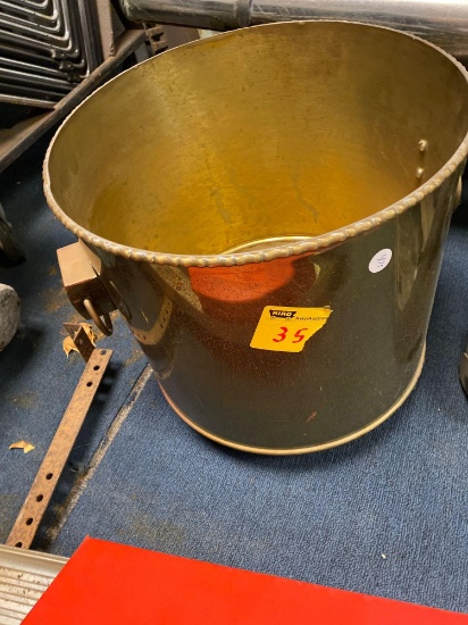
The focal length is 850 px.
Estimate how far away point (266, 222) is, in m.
0.892
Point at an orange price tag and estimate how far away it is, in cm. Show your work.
Position in the image: (287, 327)
Edges: (251, 340), (331, 314)
Apparent size = sqrt((331 - 251)**2 + (340 - 314)**2) = 84 px
Physical size ~ 5.7 cm
Depth = focal length * physical size / apparent size = 850 * 5.7 / 84 = 57.7 cm
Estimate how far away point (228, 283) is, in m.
0.550
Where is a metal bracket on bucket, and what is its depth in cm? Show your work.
Position in the image: (85, 286)
Edges: (66, 247), (109, 335)
Apparent size = sqrt((109 - 66)**2 + (335 - 247)**2) = 98 px
Physical size ~ 7.4 cm
Depth = focal length * physical size / apparent size = 850 * 7.4 / 98 = 64.2 cm
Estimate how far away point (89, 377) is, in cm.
83.1
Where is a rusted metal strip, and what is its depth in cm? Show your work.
Position in the image: (59, 451)
Edges: (16, 544), (105, 349)
Apparent size = sqrt((105 - 16)**2 + (544 - 349)**2) = 214 px
Physical size ~ 19.3 cm
Depth = focal length * physical size / apparent size = 850 * 19.3 / 214 = 76.7 cm
